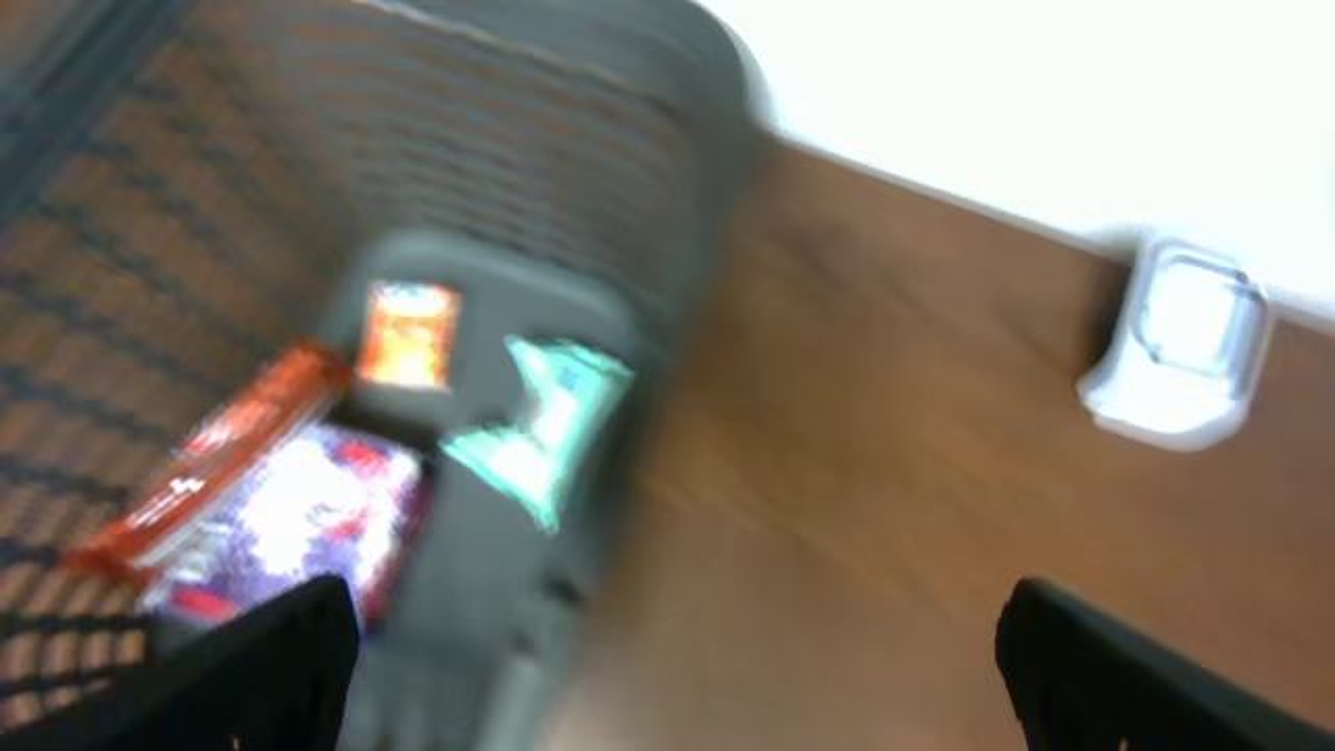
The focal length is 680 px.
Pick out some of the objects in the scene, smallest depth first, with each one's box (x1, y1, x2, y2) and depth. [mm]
1. dark gray plastic basket: [0, 0, 757, 726]; 354 mm
2. purple snack packet: [163, 423, 421, 628]; 400 mm
3. green and white packet: [442, 336, 634, 536]; 468 mm
4. small orange packet: [357, 282, 461, 390]; 475 mm
5. white plastic container: [1078, 238, 1275, 451]; 496 mm

